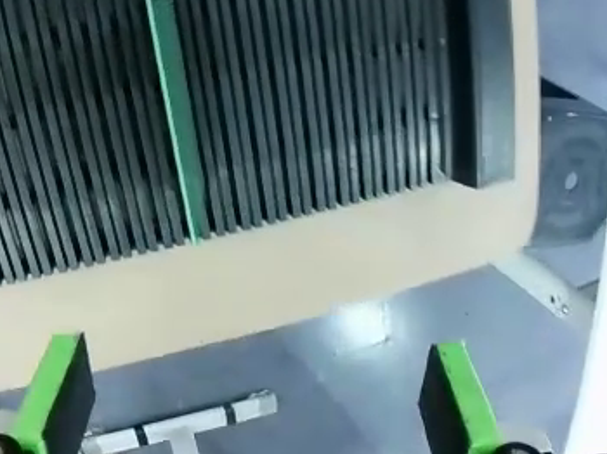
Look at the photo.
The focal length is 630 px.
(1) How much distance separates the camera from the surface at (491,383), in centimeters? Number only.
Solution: 191.6
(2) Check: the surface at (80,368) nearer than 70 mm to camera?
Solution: nope
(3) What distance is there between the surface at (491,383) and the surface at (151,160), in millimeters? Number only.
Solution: 1815
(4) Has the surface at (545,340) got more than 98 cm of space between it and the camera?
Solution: yep
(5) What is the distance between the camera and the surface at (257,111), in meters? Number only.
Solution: 0.340
